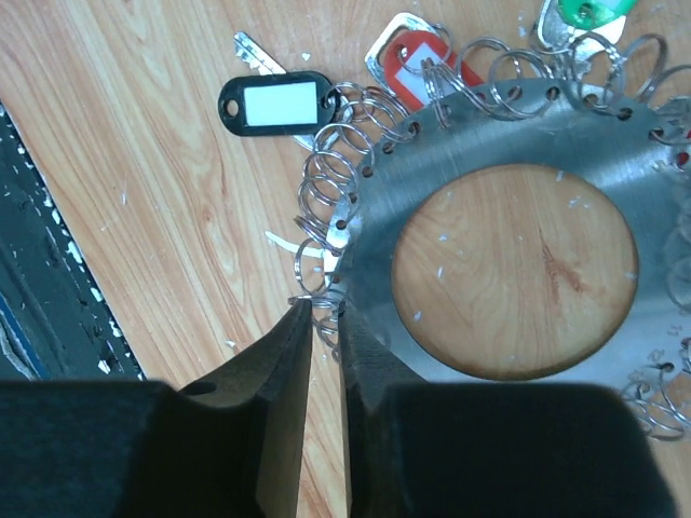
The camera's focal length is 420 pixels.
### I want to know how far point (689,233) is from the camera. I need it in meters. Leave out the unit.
0.140

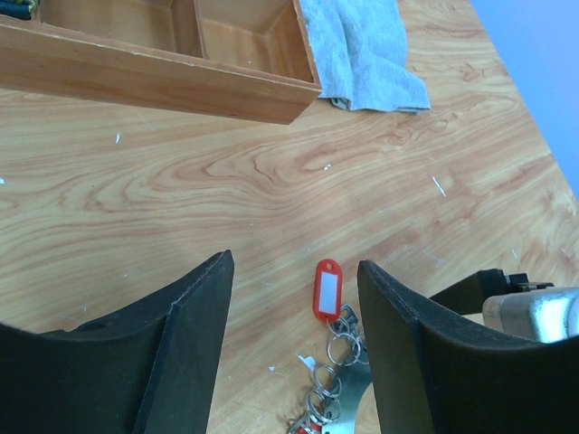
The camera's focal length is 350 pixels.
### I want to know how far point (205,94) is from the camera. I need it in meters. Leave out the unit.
0.236

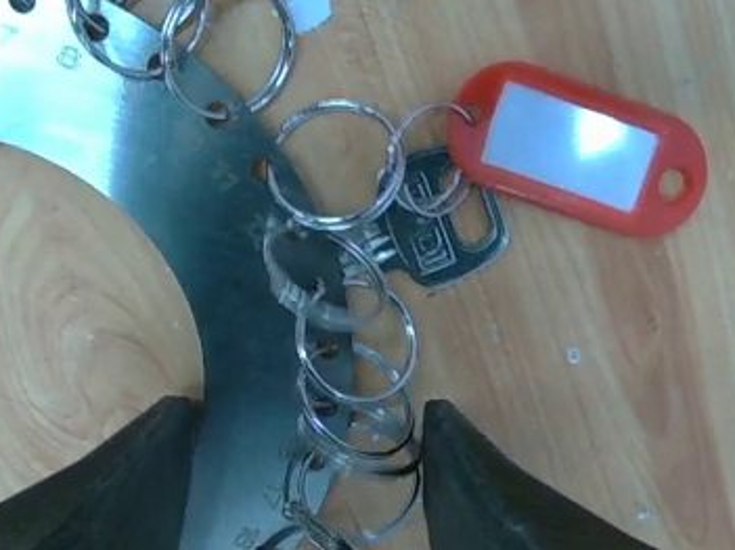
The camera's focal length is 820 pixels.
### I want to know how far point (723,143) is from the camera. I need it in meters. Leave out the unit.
0.149

